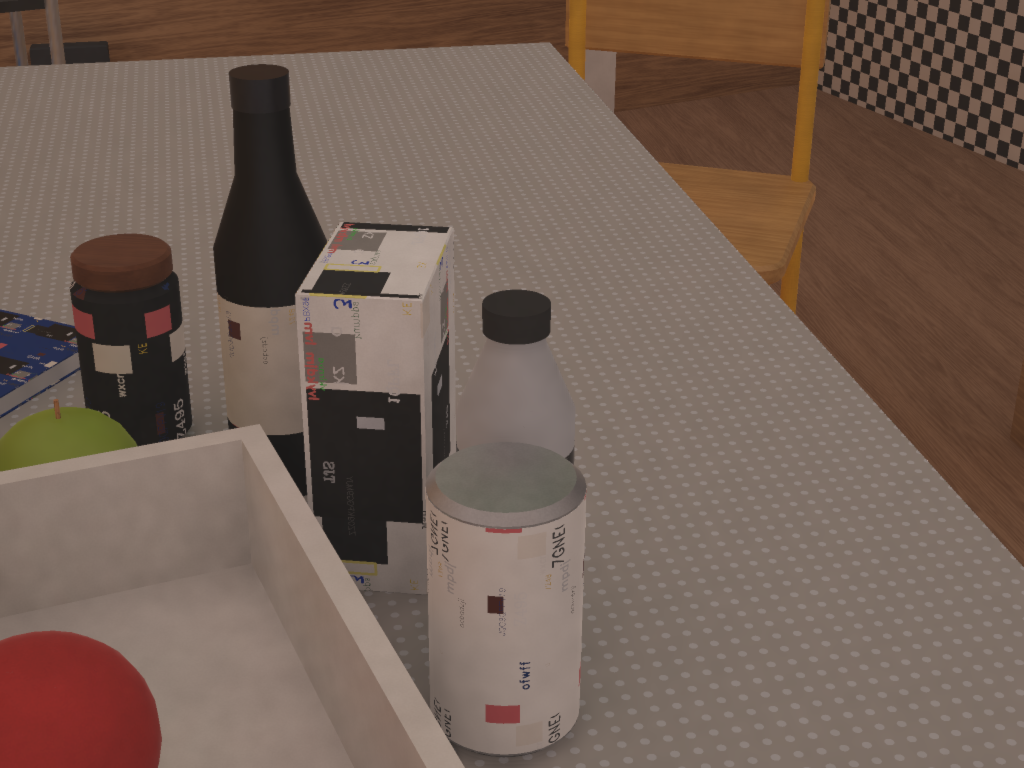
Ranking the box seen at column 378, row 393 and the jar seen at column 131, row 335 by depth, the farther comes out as the jar.
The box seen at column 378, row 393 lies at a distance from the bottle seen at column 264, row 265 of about 11.5cm.
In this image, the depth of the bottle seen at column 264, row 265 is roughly 79.2cm.
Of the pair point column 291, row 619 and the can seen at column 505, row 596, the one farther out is point column 291, row 619.
